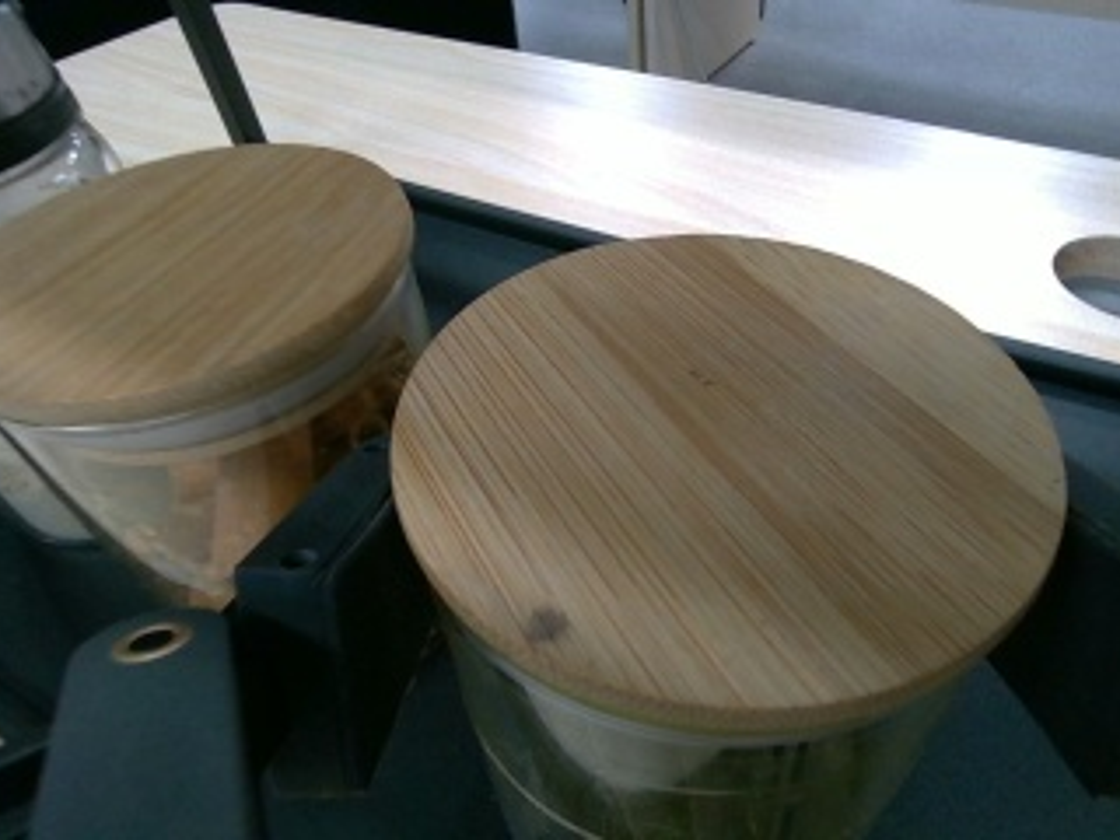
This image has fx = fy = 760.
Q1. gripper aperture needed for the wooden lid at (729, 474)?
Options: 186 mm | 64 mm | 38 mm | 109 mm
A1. 64 mm

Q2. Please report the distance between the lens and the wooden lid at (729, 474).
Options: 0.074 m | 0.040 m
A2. 0.074 m

